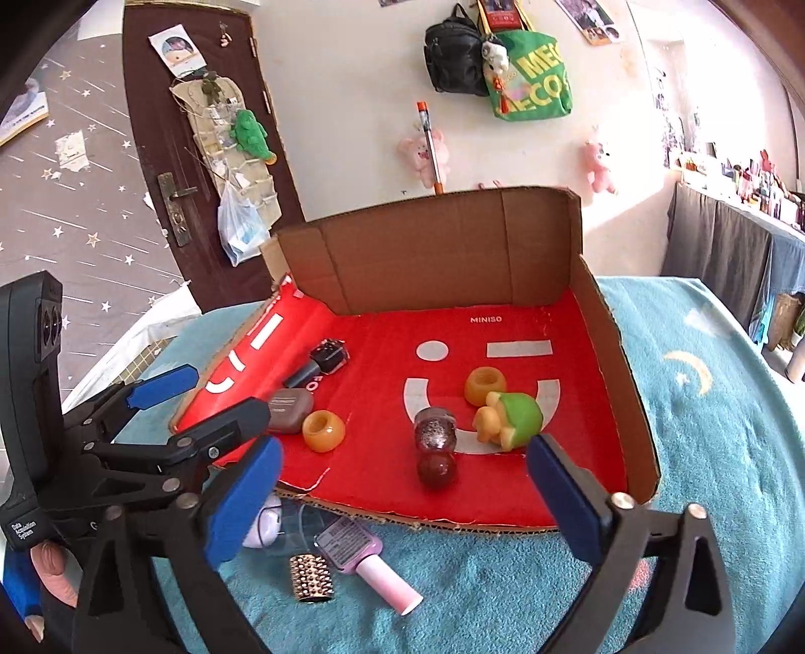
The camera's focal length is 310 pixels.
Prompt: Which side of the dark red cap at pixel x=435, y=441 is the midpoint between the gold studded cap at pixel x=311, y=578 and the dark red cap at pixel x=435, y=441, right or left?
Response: left

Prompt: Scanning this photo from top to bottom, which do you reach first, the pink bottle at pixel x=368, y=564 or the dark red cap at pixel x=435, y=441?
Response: the dark red cap

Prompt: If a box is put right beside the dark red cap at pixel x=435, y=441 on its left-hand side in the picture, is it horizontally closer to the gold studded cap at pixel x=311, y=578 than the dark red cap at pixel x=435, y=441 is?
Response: yes

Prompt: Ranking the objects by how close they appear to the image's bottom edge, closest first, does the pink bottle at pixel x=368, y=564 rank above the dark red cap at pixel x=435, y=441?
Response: yes

